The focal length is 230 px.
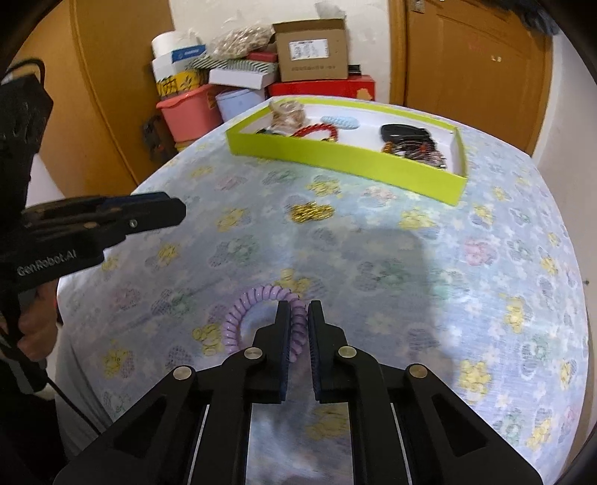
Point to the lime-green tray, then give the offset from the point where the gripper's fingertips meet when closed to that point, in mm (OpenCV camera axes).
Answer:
(346, 158), offset (46, -125, 75)

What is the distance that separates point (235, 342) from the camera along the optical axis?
0.122m

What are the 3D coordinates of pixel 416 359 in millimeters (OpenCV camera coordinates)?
(68, 62, 107)

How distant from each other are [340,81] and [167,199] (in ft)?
2.651

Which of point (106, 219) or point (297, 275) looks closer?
point (106, 219)

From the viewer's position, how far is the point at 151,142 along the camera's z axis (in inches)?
27.22

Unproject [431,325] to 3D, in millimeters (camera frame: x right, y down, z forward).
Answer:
(83, 46, 118)

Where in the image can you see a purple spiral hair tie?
(258, 313)

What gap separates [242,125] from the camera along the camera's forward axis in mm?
278

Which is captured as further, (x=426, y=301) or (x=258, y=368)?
(x=426, y=301)

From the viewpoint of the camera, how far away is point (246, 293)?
0.139m

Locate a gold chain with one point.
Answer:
(311, 211)

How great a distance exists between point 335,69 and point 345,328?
0.855 m

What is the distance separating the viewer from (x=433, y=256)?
148 mm

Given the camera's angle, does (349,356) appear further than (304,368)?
No

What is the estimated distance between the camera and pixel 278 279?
15.2cm

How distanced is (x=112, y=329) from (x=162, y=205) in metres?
0.117

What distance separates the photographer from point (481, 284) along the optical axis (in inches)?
4.99

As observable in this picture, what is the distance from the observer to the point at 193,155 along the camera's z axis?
300 mm

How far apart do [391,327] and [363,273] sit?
0.136 ft
